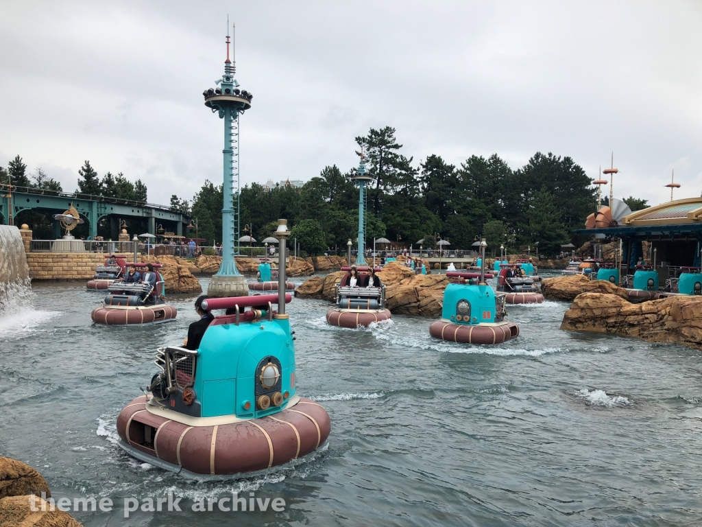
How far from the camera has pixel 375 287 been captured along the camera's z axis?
20.3m

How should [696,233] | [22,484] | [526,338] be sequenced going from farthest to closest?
[696,233]
[526,338]
[22,484]

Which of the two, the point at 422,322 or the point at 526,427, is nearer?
the point at 526,427

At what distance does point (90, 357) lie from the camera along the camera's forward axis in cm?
1429

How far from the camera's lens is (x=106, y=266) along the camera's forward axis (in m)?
33.8

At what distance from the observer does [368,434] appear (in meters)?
9.05

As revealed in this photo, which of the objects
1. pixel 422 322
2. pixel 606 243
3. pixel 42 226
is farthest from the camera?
pixel 606 243

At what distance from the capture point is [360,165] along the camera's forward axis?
3925 cm

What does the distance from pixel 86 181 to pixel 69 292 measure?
34.3m

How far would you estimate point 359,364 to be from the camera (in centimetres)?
1397

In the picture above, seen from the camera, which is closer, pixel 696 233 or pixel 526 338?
pixel 526 338

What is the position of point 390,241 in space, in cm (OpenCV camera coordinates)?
(503, -276, 6588)

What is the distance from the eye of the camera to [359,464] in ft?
26.0

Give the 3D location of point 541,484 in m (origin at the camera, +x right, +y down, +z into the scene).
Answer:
(2.71, 3.15, 7.34)

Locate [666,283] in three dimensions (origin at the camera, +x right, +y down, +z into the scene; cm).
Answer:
(1641, 105, 2688)

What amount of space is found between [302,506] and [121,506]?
2.28m

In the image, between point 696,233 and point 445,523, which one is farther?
point 696,233

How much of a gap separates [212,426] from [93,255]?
37.4 metres

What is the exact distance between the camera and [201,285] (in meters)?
38.7

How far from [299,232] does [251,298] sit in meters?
48.5

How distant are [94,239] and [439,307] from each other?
34949 mm

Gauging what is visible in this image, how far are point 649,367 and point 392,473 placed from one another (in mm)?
9784

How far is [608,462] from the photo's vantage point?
8.03 meters
